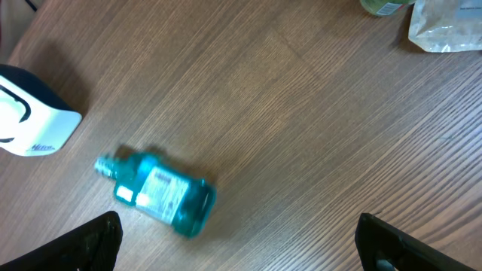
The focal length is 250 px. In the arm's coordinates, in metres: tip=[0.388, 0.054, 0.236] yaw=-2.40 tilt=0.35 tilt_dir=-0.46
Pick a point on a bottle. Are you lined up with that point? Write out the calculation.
Bottle: pixel (175, 196)
Spot straight below the gripper: (262, 142)
Gap right in the picture ≈ -0.114 m
Gap up in the picture ≈ -0.072 m
Picture right, in the arm's axes = (cos(yaw), sin(yaw)) = (cos(-2.40), sin(-2.40)) = (-0.737, -0.675)
Picture up, in the arm's axes = (-sin(yaw), cos(yaw)) = (0.675, -0.737)
Move = gap right * picture right + gap up * picture up = -0.114 * (-0.737, -0.675) + (-0.072) * (0.675, -0.737) = (0.035, 0.130) m
New position = tip + move = (0.388, 0.054) + (0.035, 0.130) = (0.423, 0.184) m
Distance to move = sqrt(0.035^2 + 0.130^2) = 0.135 m
Lined up (within 0.02 m)? 0.135 >= 0.02, so no
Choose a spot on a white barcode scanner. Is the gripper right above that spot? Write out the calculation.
White barcode scanner: pixel (39, 120)
Spot straight below the gripper: (262, 142)
Gap right in the picture ≈ -0.289 m
Gap up in the picture ≈ 0.029 m
Picture right, in the arm's axes = (cos(yaw), sin(yaw)) = (cos(-2.40), sin(-2.40)) = (-0.737, -0.675)
Picture up, in the arm's axes = (-sin(yaw), cos(yaw)) = (0.675, -0.737)
Move = gap right * picture right + gap up * picture up = -0.289 * (-0.737, -0.675) + 0.029 * (0.675, -0.737) = (0.233, 0.174) m
New position = tip + move = (0.388, 0.054) + (0.233, 0.174) = (0.621, 0.228) m
Distance to move = sqrt(0.233^2 + 0.174^2) = 0.291 m
Lined up (within 0.02 m)? 0.291 >= 0.02, so no
